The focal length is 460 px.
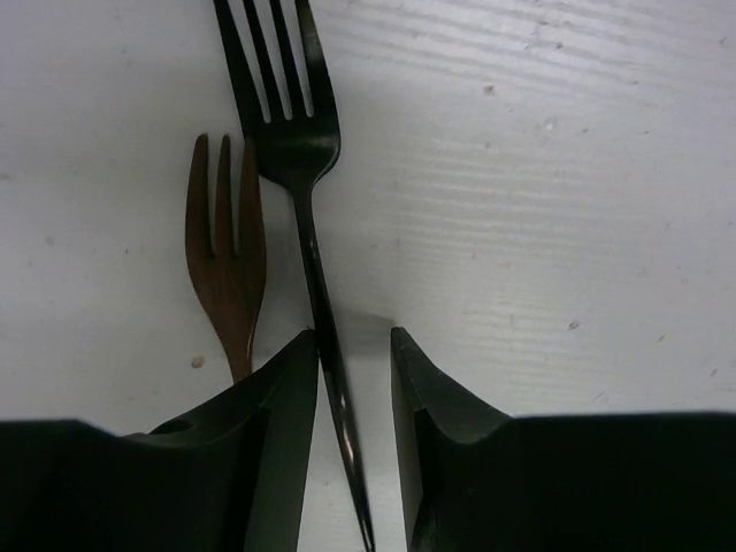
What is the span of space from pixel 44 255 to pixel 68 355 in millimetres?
36

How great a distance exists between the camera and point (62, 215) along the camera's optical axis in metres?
0.134

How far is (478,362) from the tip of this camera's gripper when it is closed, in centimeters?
4.5

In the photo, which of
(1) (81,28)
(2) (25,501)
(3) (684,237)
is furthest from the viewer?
(3) (684,237)

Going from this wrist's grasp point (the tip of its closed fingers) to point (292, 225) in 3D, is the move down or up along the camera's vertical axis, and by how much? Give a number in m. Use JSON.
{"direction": "up", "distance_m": 0.035}

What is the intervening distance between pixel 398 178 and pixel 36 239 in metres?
0.112

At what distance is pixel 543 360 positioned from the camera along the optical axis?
0.524ft

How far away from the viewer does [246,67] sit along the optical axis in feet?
0.388

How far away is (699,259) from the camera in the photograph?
14.7 cm

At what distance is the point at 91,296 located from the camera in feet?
0.474

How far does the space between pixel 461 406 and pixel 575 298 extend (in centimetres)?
8.8

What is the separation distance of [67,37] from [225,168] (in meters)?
0.051

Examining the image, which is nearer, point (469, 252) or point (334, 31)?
point (334, 31)

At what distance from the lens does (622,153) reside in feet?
0.436

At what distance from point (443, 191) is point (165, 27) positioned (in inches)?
3.42

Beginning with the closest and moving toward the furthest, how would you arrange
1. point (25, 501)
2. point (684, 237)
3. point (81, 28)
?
1. point (25, 501)
2. point (81, 28)
3. point (684, 237)

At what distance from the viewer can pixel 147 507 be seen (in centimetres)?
4.4

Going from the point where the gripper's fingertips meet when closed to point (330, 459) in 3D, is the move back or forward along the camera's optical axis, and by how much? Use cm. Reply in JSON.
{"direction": "forward", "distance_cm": 2.4}

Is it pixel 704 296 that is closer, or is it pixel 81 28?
pixel 81 28

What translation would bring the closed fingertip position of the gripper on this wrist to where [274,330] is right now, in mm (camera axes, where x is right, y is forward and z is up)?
(-26, 1, 2)

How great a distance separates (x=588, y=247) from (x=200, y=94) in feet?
0.408

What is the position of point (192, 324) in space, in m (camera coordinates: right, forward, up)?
(-0.059, 0.150, -0.015)

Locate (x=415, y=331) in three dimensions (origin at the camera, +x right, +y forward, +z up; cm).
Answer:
(1.5, 15.4, -1.8)

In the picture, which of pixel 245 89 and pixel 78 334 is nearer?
pixel 245 89

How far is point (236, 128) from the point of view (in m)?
0.126

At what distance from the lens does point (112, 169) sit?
0.130 metres

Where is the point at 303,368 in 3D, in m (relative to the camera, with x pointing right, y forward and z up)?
(-0.017, 0.116, -0.023)
